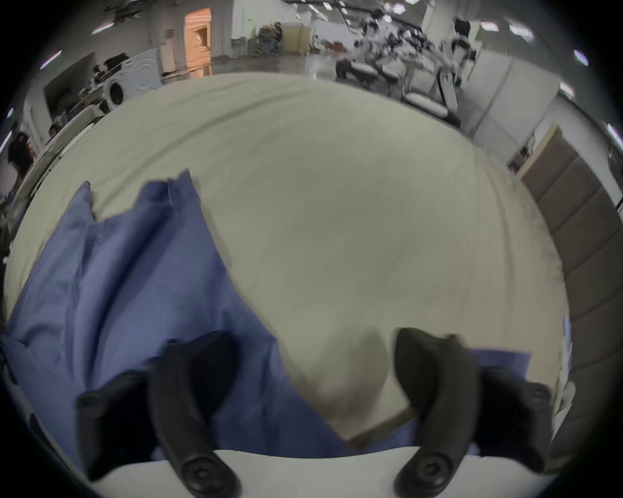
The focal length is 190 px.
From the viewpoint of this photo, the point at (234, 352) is 0.09 m away.
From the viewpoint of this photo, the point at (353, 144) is 0.20 m away.
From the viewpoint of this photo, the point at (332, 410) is 0.08 m away.
